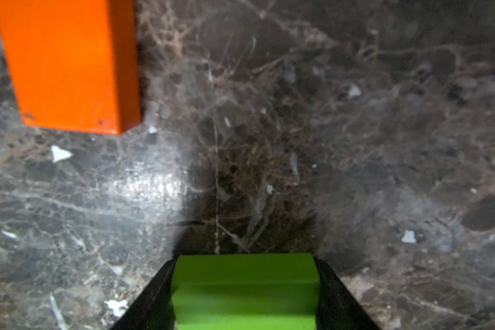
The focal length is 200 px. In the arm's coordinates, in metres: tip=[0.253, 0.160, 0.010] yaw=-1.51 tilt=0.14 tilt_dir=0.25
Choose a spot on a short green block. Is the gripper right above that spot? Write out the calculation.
Short green block: at (232, 291)
Going straight down, the gripper lands at: (243, 268)
Error right in the picture ≈ -0.005 m
Error up in the picture ≈ 0.006 m (measured parallel to the ground, though from here the point appears below the landing spot)
Picture right, in the arm's axes = (cos(yaw), sin(yaw)) = (cos(-1.51), sin(-1.51)) = (0.061, -0.998)
Picture up, in the arm's axes = (-sin(yaw), cos(yaw)) = (0.998, 0.061)
Move = error right · picture right + error up · picture up = -0.005 · (0.061, -0.998) + 0.006 · (0.998, 0.061) = (0.006, 0.005) m
Goal = tip + move = (0.253, 0.160) + (0.006, 0.005) = (0.259, 0.165) m
Length of the move = √(0.006² + 0.005²) = 0.008 m
Lined up (within 0.02 m)? 0.008 < 0.02, so yes
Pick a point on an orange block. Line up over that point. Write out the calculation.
Orange block: at (65, 11)
Going straight down, the gripper lands at: (243, 268)
Error right in the picture ≈ -0.046 m
Error up in the picture ≈ 0.093 m
Picture right, in the arm's axes = (cos(yaw), sin(yaw)) = (cos(-1.51), sin(-1.51)) = (0.061, -0.998)
Picture up, in the arm's axes = (-sin(yaw), cos(yaw)) = (0.998, 0.061)
Move = error right · picture right + error up · picture up = -0.046 · (0.061, -0.998) + 0.093 · (0.998, 0.061) = (0.090, 0.052) m
Goal = tip + move = (0.253, 0.160) + (0.090, 0.052) = (0.343, 0.212) m
Length of the move = √(0.090² + 0.052²) = 0.104 m
Lined up already (within 0.02 m)? 0.104 ≥ 0.02, so no
